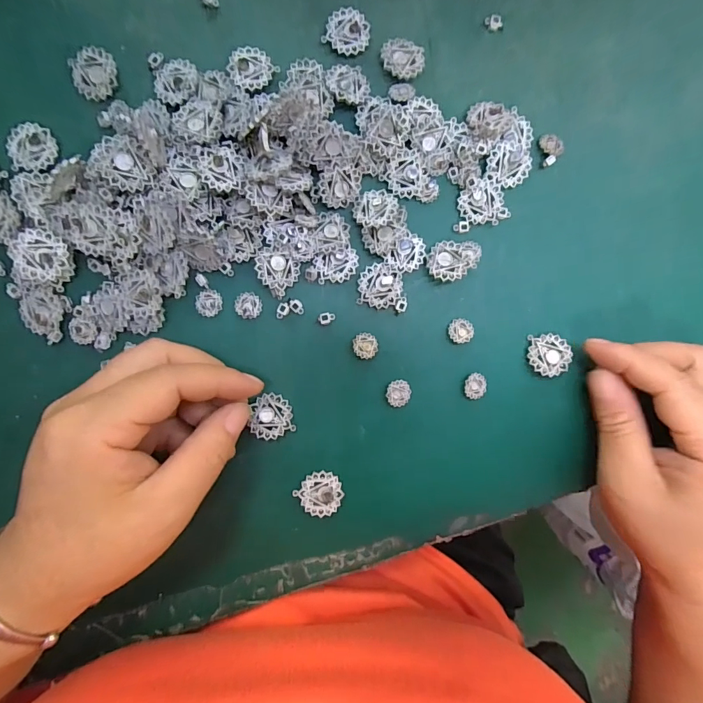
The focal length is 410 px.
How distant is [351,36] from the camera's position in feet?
0.701

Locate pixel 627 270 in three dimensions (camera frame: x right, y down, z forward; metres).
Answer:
(0.156, -0.046, 0.231)

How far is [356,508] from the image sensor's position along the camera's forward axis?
222mm

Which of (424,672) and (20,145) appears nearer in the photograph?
(424,672)

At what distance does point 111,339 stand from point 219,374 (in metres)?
0.071

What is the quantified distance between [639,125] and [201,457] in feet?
0.950

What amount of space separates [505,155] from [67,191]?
0.219 metres

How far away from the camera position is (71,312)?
20.7 cm

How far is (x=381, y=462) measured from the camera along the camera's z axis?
0.222 meters

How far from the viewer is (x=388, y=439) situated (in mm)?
222

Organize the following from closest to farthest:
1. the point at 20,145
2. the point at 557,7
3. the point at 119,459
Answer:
the point at 119,459
the point at 20,145
the point at 557,7

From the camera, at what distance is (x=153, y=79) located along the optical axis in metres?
0.208

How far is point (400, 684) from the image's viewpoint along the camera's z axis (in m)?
0.165

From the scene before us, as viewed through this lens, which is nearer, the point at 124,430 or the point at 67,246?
the point at 124,430

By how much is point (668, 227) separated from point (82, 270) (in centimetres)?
32.0

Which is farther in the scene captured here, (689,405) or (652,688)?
(652,688)

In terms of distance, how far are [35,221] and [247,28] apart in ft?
0.477

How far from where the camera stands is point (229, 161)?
0.203 m

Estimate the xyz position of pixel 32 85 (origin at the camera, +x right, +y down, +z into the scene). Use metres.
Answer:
(-0.160, -0.133, 0.205)

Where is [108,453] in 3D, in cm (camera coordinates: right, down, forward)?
(-8.9, 3.7, 14.8)

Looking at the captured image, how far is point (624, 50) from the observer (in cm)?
22.6

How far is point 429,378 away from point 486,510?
8.0 centimetres

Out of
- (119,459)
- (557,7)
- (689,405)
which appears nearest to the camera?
(119,459)
